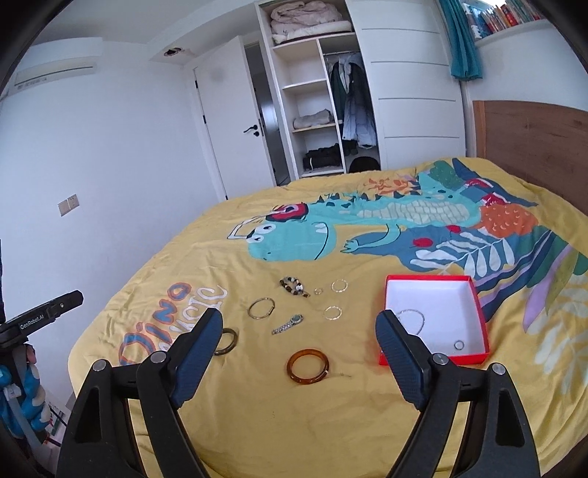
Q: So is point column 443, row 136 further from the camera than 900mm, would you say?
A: yes
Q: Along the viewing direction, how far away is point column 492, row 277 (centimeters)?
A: ~40.4cm
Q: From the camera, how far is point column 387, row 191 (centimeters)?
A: ~99.0cm
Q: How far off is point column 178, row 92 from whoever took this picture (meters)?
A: ~1.754m
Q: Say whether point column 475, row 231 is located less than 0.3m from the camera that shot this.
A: no
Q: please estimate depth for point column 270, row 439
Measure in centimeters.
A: ~25.8cm
